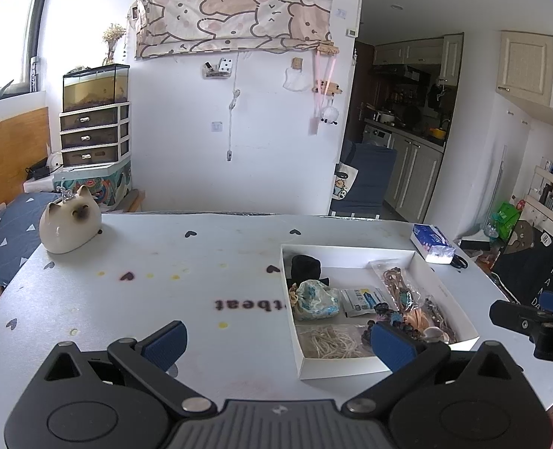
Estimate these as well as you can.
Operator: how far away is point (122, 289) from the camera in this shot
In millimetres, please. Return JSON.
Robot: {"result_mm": 443}
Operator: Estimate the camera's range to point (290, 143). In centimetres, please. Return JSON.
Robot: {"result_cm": 145.1}
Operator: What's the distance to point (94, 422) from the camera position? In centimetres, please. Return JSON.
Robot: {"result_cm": 4.1}
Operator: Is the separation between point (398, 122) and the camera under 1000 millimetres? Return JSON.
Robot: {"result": false}
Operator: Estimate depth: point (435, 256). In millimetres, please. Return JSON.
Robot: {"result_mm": 623}
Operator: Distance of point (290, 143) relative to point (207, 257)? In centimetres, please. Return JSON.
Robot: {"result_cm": 104.4}
